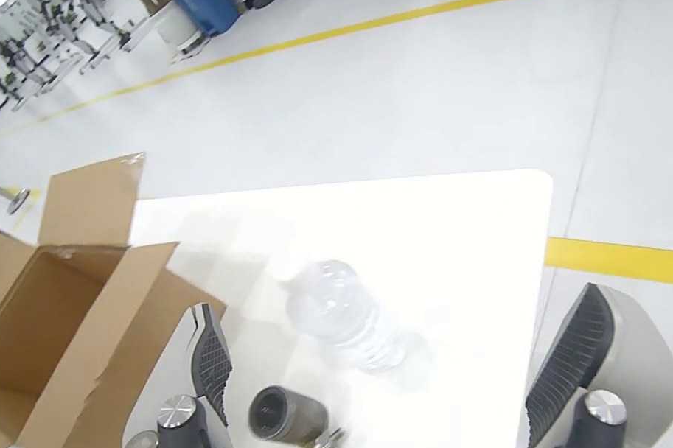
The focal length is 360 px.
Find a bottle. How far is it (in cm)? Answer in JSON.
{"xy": [329, 305], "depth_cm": 28.2}
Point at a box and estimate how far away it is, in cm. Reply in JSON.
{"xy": [51, 337], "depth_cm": 57.6}
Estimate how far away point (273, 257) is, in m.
0.549
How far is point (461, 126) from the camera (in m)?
1.445
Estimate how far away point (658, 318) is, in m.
0.831
